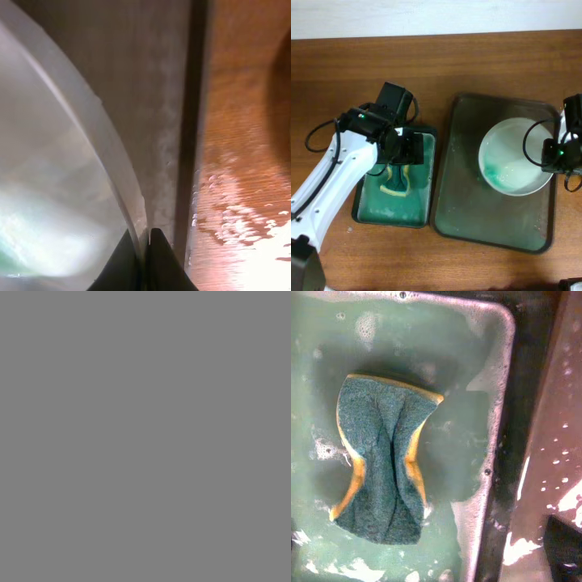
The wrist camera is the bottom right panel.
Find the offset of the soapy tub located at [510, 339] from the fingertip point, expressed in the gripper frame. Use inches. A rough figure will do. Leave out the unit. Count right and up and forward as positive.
3, 2, 5

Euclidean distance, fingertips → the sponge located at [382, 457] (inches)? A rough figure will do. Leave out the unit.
4

